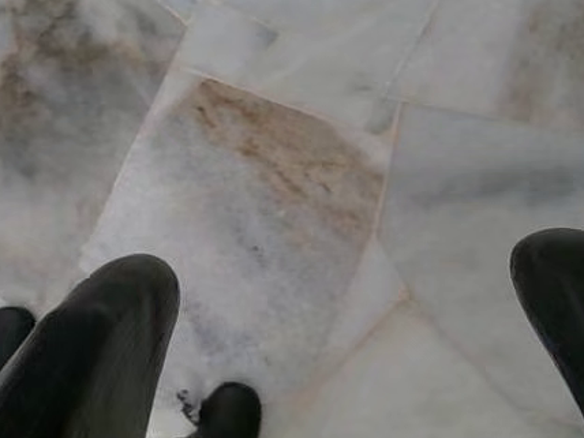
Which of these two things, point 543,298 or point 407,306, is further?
point 407,306

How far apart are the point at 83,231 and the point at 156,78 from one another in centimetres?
20.9

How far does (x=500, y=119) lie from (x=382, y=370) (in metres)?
0.331

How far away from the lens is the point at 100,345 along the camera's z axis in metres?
0.068

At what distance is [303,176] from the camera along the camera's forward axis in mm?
671

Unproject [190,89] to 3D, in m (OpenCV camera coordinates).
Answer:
(-0.127, -0.160, 0.687)

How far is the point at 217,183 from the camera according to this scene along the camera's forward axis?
671 millimetres

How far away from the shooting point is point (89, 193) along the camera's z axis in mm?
669

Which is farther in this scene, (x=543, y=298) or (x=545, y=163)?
(x=545, y=163)

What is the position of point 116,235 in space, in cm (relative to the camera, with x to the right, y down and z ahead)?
(-21.4, 2.0, 66.2)

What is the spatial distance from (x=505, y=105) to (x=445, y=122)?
0.246ft

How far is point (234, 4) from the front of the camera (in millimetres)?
702

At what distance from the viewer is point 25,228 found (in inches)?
26.10

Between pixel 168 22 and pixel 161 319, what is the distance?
0.672 meters

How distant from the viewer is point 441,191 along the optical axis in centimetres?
66.6

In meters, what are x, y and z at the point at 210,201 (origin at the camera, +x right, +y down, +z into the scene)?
(-0.099, -0.021, 0.668)

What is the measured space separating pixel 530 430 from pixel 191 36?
61.6 cm

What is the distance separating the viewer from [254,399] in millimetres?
631

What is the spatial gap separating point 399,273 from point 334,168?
146mm

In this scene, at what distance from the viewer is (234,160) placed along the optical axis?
67.5cm
